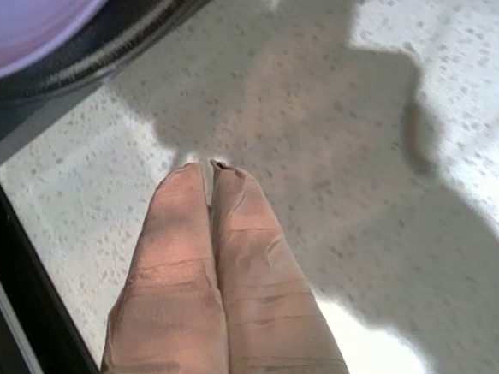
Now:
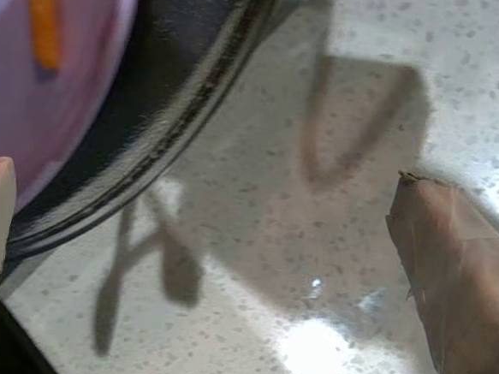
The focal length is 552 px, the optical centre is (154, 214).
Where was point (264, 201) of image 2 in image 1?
[222, 113]
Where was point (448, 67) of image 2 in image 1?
[373, 25]
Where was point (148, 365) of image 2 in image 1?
[107, 242]
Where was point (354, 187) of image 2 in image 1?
[291, 110]
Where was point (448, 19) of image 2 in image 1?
out of view
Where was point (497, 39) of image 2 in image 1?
[409, 10]
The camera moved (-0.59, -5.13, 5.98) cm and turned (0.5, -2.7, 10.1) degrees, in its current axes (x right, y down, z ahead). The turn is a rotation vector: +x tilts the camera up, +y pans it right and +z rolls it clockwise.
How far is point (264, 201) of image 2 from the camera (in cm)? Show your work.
Same point in image 1: (222, 113)
Lens distortion: small
Without the rotation = (222, 113) rotated by (-0.5, 2.7, -10.1) degrees = (230, 105)
Disparity in y = 105 - 201 = -96 px
Pixels from centre = 105 - 214 = -109 px
Depth = (focal length × move down - pixels from centre × move ahead) / disparity = (552 × (-5.13) - (-109) × 5.98) / (-96) = (-2831.76 - (-651.82)) / (-96) = -2179.94 / (-96) = 22.7 cm
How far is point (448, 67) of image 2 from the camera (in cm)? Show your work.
Same point in image 1: (373, 25)
Lens distortion: small
Without the rotation = (373, 25) rotated by (-0.5, 2.7, -10.1) degrees = (366, -11)
Disparity in x = 366 - 448 = -82 px
Pixels from centre = 366 - 154 = 212 px
Depth = (focal length × move right - pixels from centre × move ahead) / disparity = (552 × (-0.59) - 212 × 5.98) / (-82) = (-325.68 - 1267.76) / (-82) = -1593.44 / (-82) = 19.4 cm
